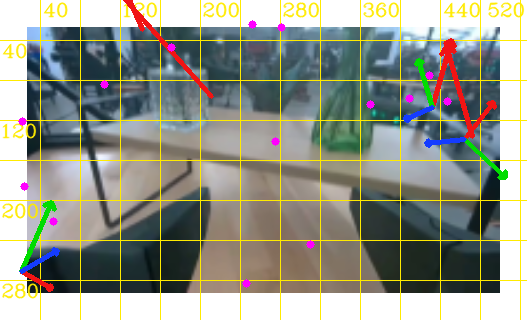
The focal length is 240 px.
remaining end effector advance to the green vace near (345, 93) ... 0.16 m
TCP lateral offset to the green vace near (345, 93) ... 0.07 m to the right
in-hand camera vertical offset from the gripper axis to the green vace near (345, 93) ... 0.03 m up
